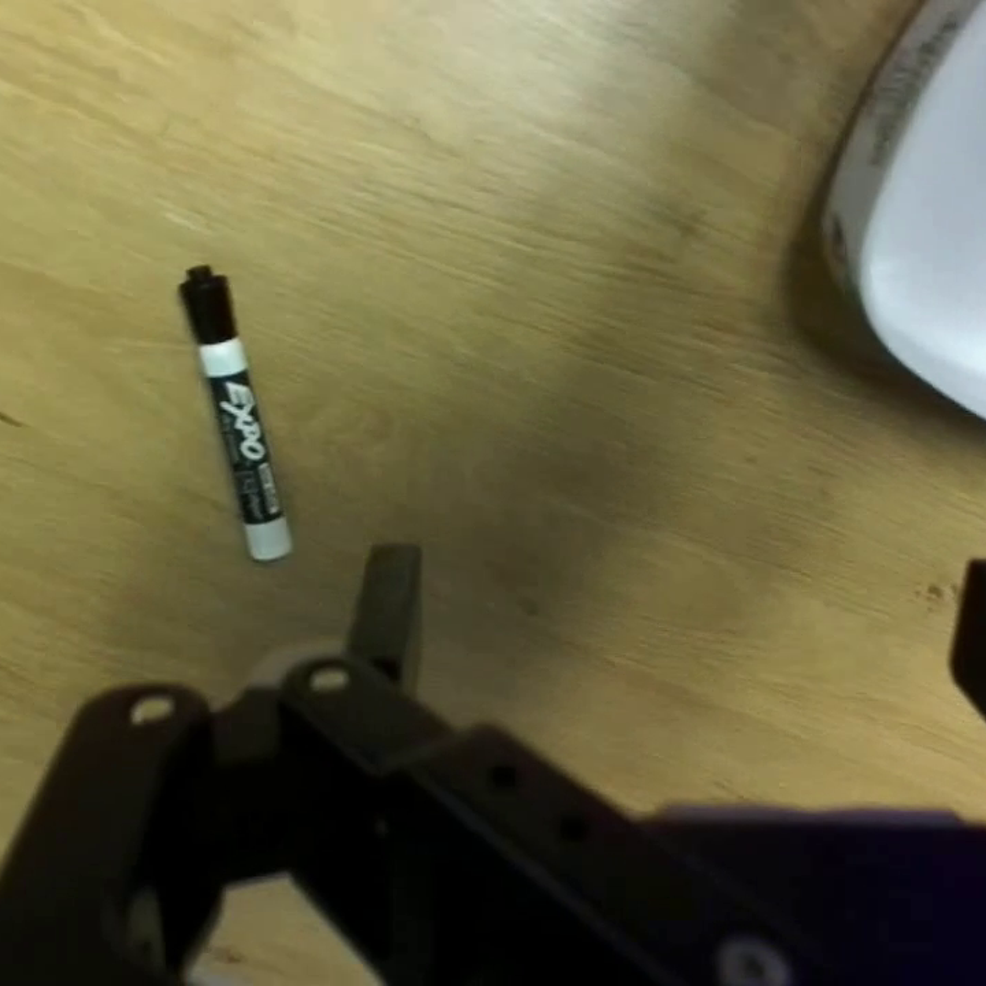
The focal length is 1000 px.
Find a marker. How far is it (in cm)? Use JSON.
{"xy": [207, 303], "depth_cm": 38.3}
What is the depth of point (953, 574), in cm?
44.6
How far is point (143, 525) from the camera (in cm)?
43.4
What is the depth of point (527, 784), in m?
0.091
